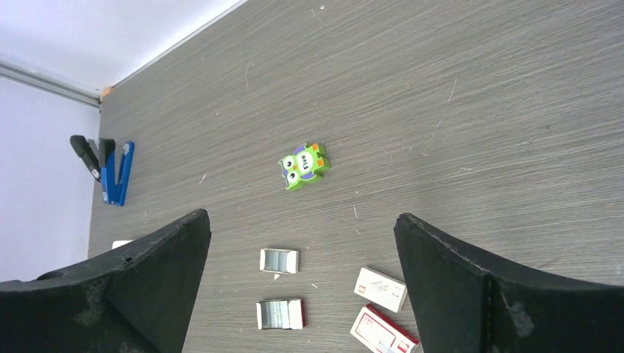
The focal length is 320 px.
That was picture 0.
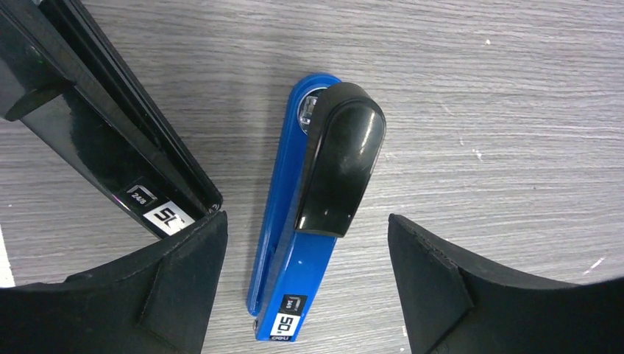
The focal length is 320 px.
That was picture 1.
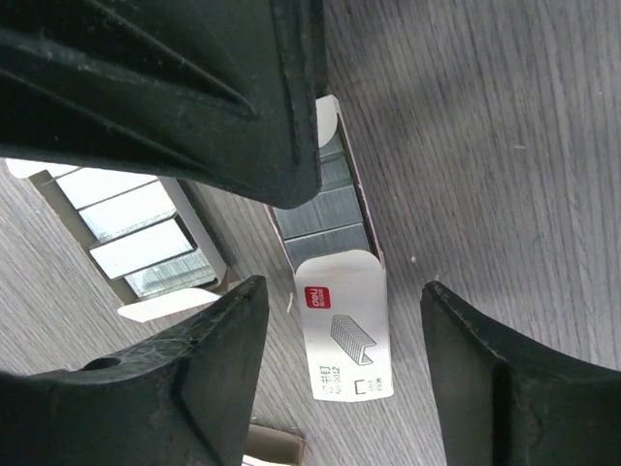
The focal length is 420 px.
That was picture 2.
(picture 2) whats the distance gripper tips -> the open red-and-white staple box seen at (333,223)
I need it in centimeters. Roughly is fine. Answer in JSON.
{"value_cm": 3}

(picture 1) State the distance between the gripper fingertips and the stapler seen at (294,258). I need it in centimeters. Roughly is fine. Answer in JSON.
{"value_cm": 2}

